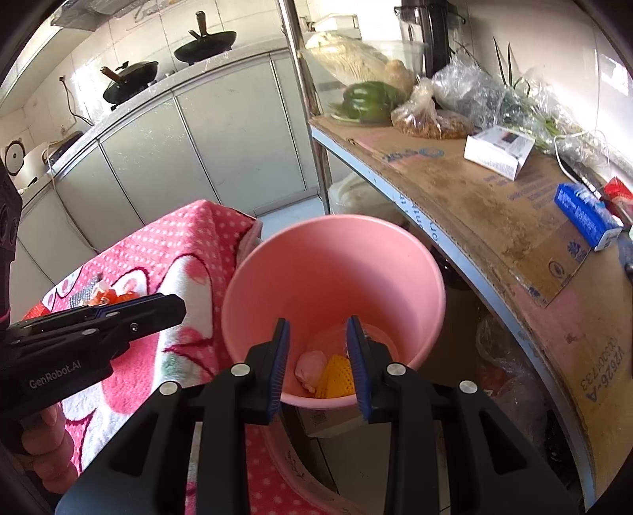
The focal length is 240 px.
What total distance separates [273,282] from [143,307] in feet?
0.68

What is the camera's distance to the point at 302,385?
0.35 meters

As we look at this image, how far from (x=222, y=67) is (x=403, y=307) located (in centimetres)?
96.2

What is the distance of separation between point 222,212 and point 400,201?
25.4cm

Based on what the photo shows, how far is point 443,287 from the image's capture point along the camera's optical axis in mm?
199

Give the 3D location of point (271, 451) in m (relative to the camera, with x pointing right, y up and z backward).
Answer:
(-0.044, -0.178, -0.173)

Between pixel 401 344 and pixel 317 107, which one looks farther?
pixel 317 107

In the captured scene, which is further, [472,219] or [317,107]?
[317,107]

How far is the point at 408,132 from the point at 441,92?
0.10m

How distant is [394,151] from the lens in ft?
0.89

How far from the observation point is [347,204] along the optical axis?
1.650ft

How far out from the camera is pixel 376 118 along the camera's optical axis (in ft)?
1.13

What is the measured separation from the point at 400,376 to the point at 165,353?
0.596ft

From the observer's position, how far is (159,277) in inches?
9.68

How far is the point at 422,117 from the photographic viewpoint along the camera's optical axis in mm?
276

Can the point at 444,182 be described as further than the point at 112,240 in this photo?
No

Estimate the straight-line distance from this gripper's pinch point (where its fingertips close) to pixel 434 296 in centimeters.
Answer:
13.4

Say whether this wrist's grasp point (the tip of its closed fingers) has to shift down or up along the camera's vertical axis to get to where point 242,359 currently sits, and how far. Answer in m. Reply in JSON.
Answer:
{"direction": "down", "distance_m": 0.052}

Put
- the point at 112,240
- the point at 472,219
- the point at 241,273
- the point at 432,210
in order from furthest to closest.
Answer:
the point at 112,240 > the point at 241,273 > the point at 432,210 > the point at 472,219

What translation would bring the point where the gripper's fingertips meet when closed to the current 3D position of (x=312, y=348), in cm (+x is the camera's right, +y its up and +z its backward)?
(-1.1, -11.4, -26.9)

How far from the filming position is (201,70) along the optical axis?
1.983ft

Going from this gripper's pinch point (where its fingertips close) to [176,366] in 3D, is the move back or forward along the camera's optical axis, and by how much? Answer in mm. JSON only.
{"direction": "forward", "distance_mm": 25}

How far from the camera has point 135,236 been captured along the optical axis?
31.3 cm

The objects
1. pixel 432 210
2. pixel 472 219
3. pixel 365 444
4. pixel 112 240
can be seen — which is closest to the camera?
pixel 472 219

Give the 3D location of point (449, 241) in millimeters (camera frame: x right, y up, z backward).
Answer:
(113, 17, -187)

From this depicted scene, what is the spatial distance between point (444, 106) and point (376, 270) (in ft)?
0.94

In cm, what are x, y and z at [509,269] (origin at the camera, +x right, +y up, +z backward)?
(13.2, -0.6, -13.0)
